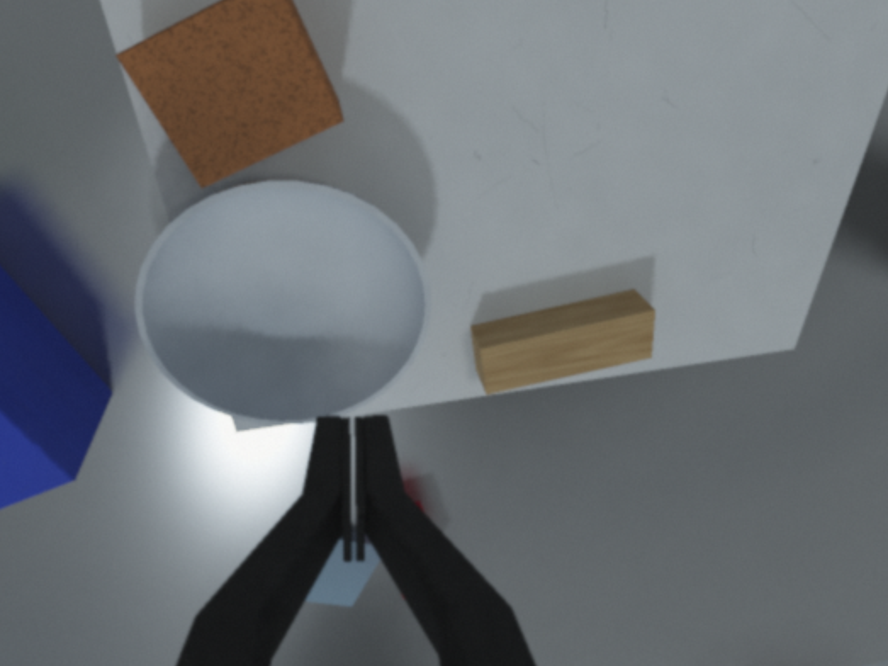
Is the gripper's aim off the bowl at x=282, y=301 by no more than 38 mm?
no
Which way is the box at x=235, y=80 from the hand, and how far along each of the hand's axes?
The move is 39 mm left, 58 mm up and 109 mm forward.
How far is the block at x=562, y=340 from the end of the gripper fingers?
It's 189 mm.
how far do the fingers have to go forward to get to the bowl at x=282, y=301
About 139 mm along the axis.
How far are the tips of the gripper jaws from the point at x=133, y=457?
My estimate: 251 mm.
